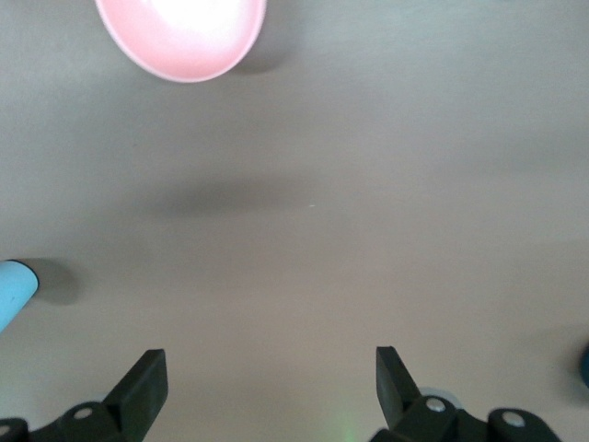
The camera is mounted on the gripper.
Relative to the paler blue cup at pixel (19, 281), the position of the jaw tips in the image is lower.
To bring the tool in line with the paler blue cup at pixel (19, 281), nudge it left.
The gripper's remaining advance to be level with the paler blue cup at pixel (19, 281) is 10.7 inches.
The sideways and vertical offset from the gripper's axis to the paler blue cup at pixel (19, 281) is 13.0 inches to the left and 1.8 inches down.
